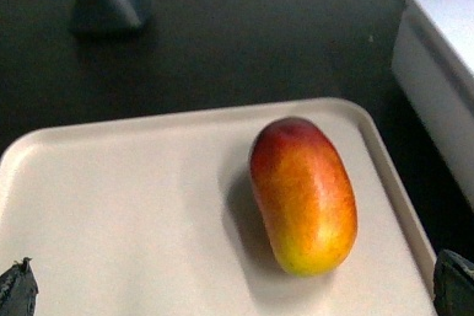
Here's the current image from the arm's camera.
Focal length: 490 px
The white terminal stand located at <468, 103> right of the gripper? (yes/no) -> Yes.
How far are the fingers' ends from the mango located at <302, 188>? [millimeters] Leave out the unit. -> 202
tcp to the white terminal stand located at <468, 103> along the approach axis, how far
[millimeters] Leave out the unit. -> 197
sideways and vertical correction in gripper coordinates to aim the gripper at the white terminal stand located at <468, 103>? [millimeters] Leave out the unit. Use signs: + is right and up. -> (163, -53)
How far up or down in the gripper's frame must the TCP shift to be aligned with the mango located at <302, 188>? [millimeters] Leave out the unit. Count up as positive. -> -95
